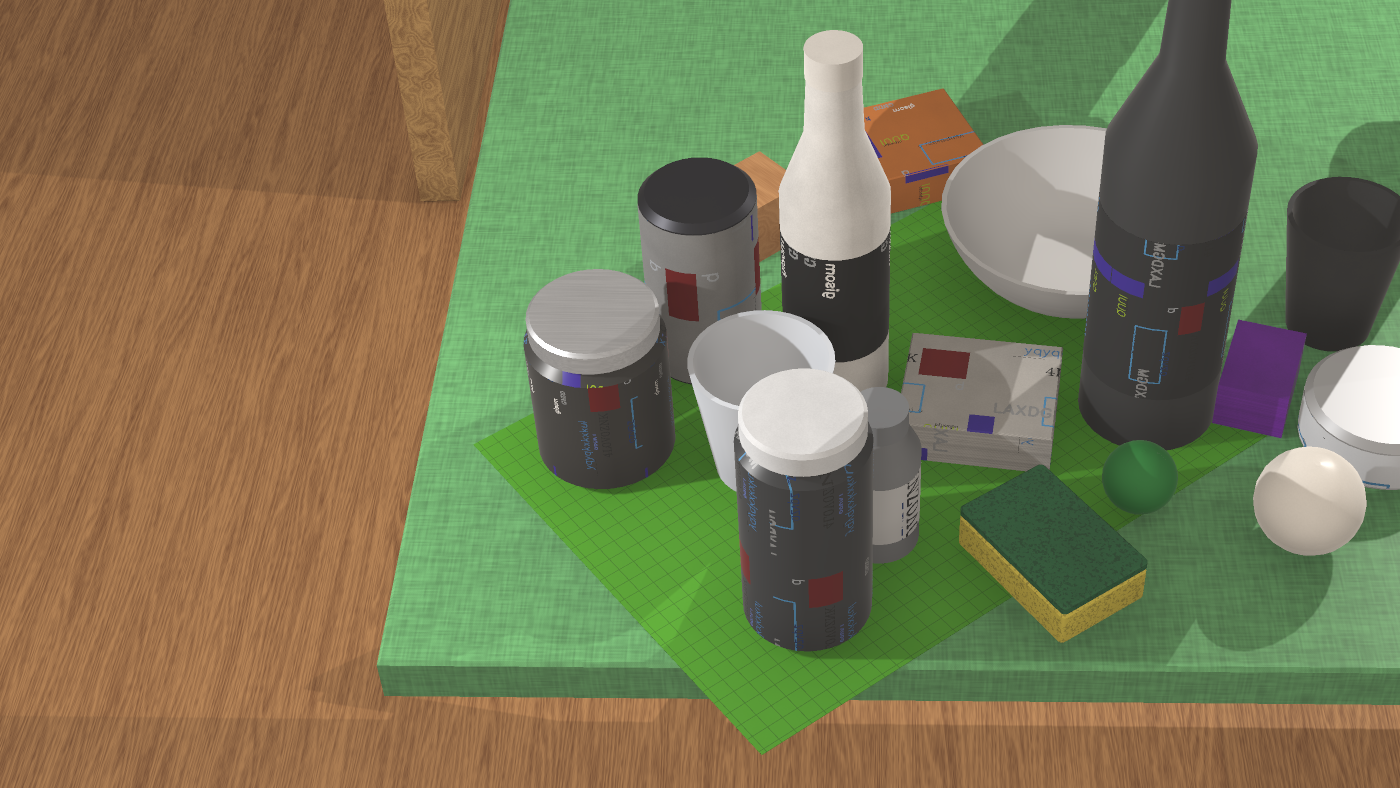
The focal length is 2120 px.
1. Estimate the camera's range to the cup seen at [1335, 278]. (in millimetres) Roughly is fine.
The distance from the camera to the cup seen at [1335, 278] is 1179 millimeters.
2. What depth does the camera see pixel [1076, 153] at, in millimetres? Roughly is fine.
From the viewpoint of this photo, pixel [1076, 153] is 1308 millimeters away.
3. Estimate depth: the ball seen at [1139, 477]. (in millimetres) Roughly is fine.
From the viewpoint of this photo, the ball seen at [1139, 477] is 1116 millimeters away.
4. please estimate depth for the jar seen at [599, 379]
(in millimetres) Roughly is fine.
The distance between the camera and the jar seen at [599, 379] comes out to 1114 millimeters.
5. What's the camera depth reading for pixel [1337, 237], in millimetres? Roughly is fine.
Pixel [1337, 237] has a depth from the camera of 1231 millimeters.
6. Measured from the camera, is pixel [982, 243] farther than pixel [823, 394]?
yes
